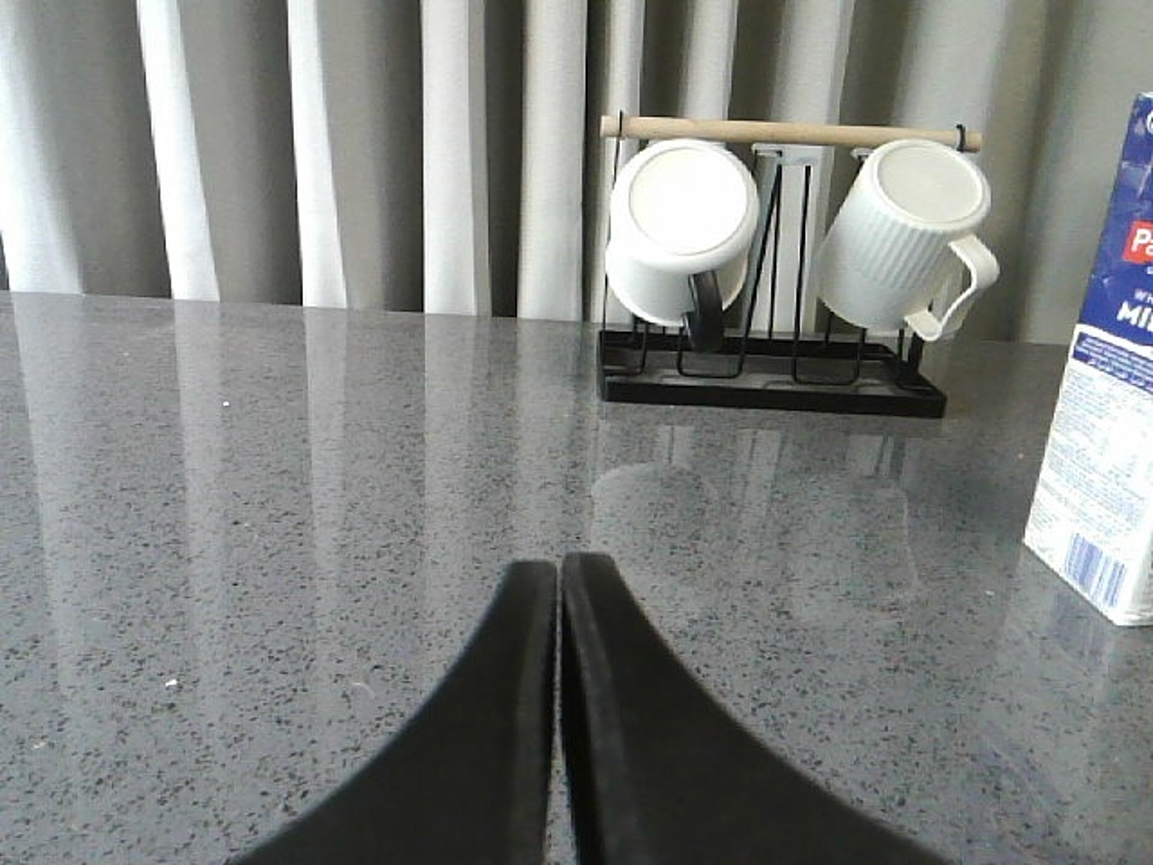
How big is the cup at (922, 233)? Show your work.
Physical size: about 11.5 cm
Endpoints: (873, 329), (963, 156)
Size in pixels = sqrt((963 - 873)^2 + (329 - 156)^2) = 195 px
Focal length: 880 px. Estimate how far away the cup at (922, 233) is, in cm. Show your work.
Depth = focal length * physical size / size in pixels = 880 * 11.5 / 195 = 51.9 cm
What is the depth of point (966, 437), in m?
0.544
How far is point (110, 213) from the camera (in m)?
0.794
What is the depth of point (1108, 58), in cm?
69.3
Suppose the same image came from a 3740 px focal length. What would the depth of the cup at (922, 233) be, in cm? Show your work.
Depth = focal length * physical size / size in pixels = 3740 * 11.5 / 195 = 220.6 cm
